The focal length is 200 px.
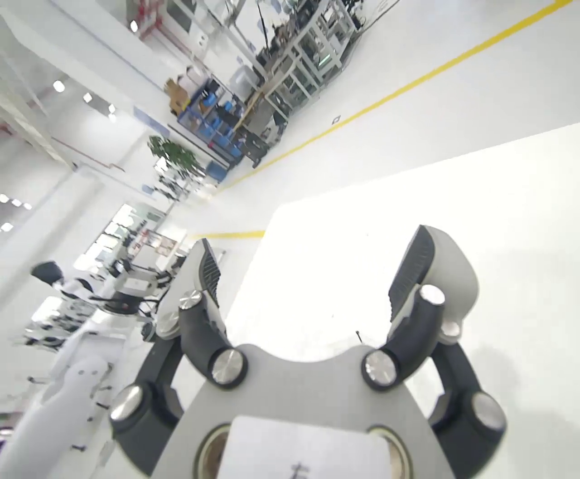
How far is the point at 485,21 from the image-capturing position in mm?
1601

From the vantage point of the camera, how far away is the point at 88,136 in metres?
5.065

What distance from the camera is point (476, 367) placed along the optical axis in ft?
0.883

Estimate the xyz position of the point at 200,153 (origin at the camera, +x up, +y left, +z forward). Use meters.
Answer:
(1.658, 2.509, 4.693)

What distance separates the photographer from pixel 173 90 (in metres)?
4.032

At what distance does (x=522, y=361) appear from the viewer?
24.5 cm

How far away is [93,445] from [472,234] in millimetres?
4979

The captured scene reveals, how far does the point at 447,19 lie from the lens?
197.2 centimetres

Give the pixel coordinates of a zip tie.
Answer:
(358, 335)

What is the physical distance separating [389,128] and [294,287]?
180.3 cm

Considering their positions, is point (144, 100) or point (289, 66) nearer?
point (289, 66)

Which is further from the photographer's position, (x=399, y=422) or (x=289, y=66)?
(x=289, y=66)

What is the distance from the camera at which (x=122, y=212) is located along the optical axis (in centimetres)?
555.9

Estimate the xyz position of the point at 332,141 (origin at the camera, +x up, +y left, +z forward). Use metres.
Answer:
(1.018, -0.305, 2.477)

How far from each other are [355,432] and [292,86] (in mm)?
4700

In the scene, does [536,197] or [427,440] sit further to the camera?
[536,197]

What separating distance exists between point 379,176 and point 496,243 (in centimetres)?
140.4

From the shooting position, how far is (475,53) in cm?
151.7
